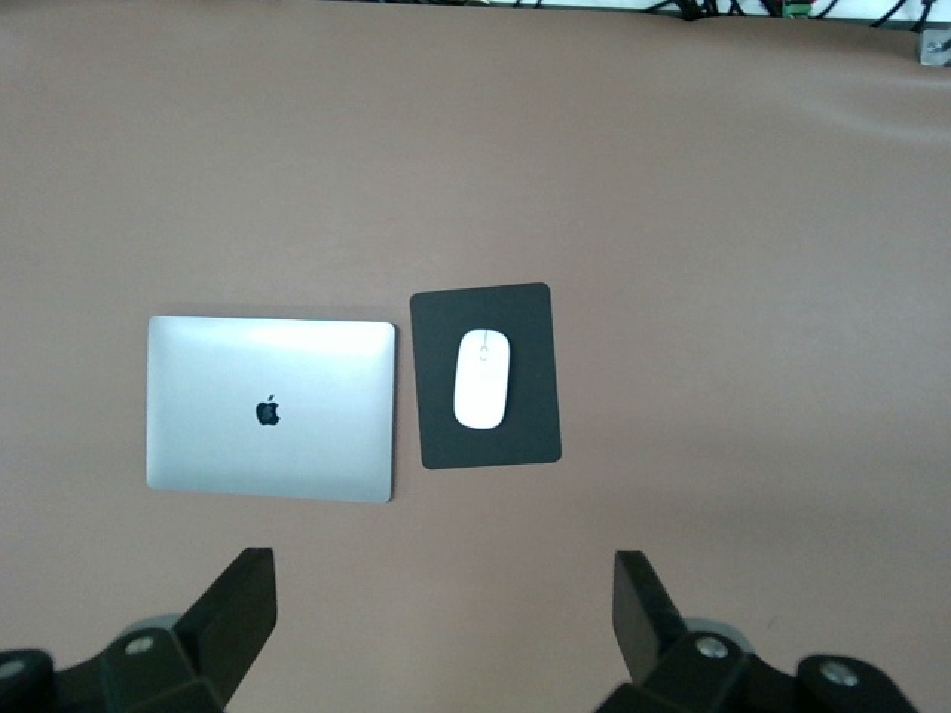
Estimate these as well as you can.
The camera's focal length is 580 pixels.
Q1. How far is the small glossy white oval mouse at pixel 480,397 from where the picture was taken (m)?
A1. 0.647 meters

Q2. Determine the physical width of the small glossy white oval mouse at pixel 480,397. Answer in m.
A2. 0.057 meters

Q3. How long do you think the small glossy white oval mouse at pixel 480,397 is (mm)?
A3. 114 millimeters

